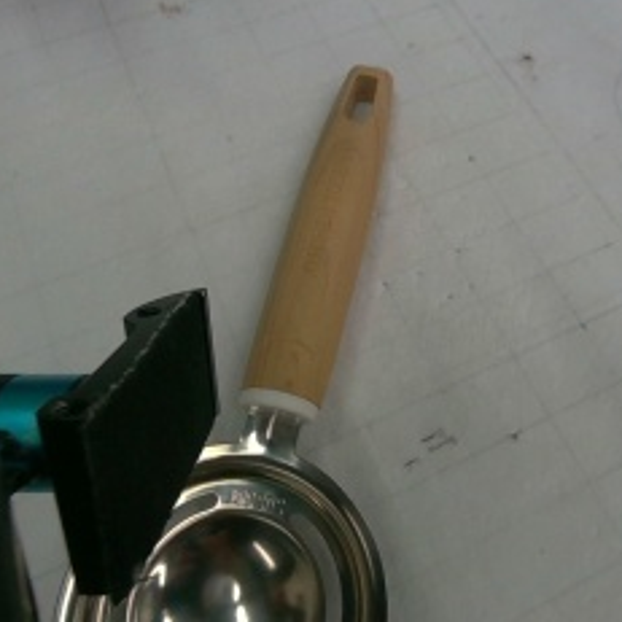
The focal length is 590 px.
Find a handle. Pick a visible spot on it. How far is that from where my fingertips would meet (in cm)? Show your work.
Where the fingertips would meet: at (417, 332), depth: about 11.2 cm
Handle: at (319, 265), depth: about 16.0 cm
Ahead = object depth - fingertip depth = 16.0 - 11.2 = 4.8 cm
Right of the fingertips: about -2.3 cm
Down from the fingertips: about -1.6 cm
Total distance = sqrt(ahead^2 + right^2 + down^2) = sqrt(4.8^2 + (-2.3)^2 + (-1.6)^2) = 5.6 cm
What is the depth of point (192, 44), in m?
0.22
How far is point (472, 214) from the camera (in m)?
0.19
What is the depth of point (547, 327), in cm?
17.3
